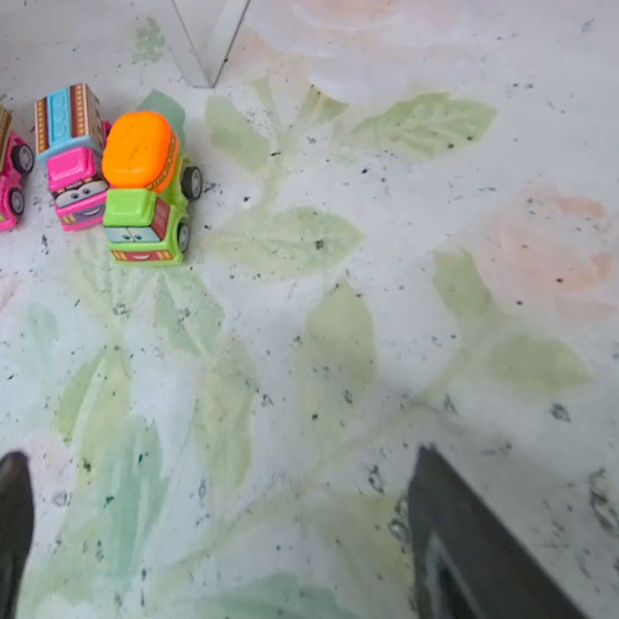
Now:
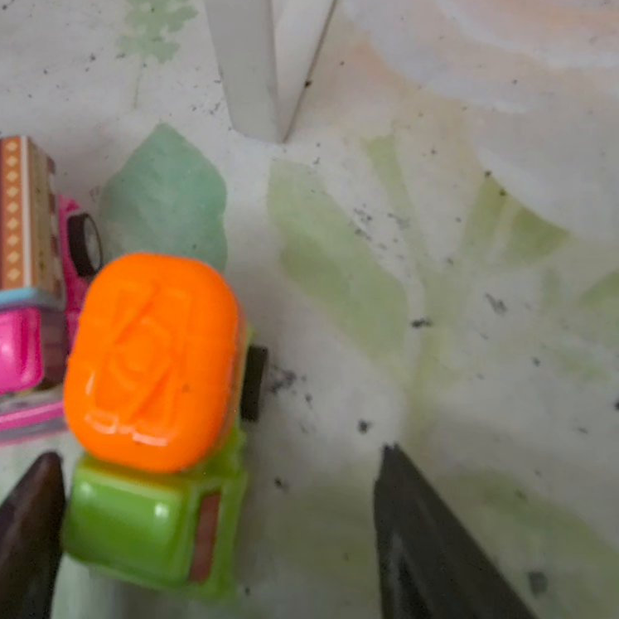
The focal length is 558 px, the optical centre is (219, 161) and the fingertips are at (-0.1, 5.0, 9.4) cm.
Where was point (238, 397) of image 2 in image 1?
[174, 164]
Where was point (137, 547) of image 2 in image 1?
[129, 212]
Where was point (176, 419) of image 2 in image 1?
[143, 161]
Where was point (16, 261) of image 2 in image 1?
[82, 126]
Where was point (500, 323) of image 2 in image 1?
[312, 147]
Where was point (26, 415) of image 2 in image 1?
[90, 200]
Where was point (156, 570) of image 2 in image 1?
[136, 221]
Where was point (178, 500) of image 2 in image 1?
[146, 193]
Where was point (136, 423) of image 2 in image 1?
[128, 165]
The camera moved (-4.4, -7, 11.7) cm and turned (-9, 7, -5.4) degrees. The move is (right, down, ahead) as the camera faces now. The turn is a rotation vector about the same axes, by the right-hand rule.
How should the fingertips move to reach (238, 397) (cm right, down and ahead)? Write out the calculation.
Same point in image 1: (174, 164)
Lens distortion: small
Without the rotation = (174, 164) rotated by (9, -7, 5.4) degrees = (107, 67)
Parallax in y = 67 - 397 = -330 px
Pixels from centre = 67 - 161 = -94 px
Depth = (focal length · move down - pixels from centre · move ahead) / parallax = (558 · (-7) - (-94) · 11.7) / (-330) = (-3906 - (-1099.8)) / (-330) = -2806.2 / (-330) = 8.5 cm
Right of the camera ≈ 0.3 cm
Down from the camera ≈ 3.3 cm
From the fingertips = (right, down, depth) - fingertips = (0.3, 3.3, 8.5) - (-0.1, 5.0, 9.4) = (0.4, -1.7, -0.9) cm
Between the fingers? no
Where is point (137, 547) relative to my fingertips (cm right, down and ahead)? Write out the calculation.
Same point in image 1: (129, 212)
Lens distortion: small
Without the rotation = (129, 212) rotated by (9, -7, 5.4) degrees = (57, 112)
Parallax in y = 112 - 547 = -435 px
Pixels from centre = 112 - 161 = -49 px
Depth = (focal length · move down - pixels from centre · move ahead) / parallax = (558 · (-7) - (-49) · 11.7) / (-435) = (-3906 - (-573.3)) / (-435) = -3332.7 / (-435) = 7.7 cm
Right of the camera ≈ -1.1 cm
Down from the camera ≈ 4.9 cm
From the fingertips = (right, down, depth) - fingertips = (-1.1, 4.9, 7.7) - (-0.1, 5.0, 9.4) = (-1.0, -0.1, -1.7) cm
Between the fingers? yes
